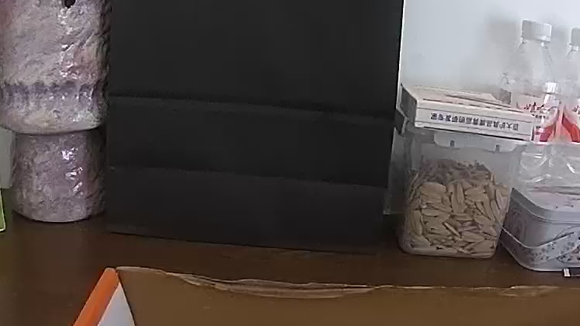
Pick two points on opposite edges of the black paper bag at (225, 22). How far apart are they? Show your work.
Actual span: about 24.9 cm
Endpoints: (112, 16), (400, 32)
Span in pixels = sqrt((400 - 112)^2 + (32 - 16)^2) = 288 px
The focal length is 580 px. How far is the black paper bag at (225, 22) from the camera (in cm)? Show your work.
Depth = focal length * actual span / span in pixels = 580 * 24.9 / 288 = 50.1 cm
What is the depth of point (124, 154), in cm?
52.7
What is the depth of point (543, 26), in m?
0.514
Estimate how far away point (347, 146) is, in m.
0.494
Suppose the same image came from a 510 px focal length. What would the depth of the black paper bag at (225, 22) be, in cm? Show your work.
Depth = focal length * actual span / span in pixels = 510 * 24.9 / 288 = 44.1 cm
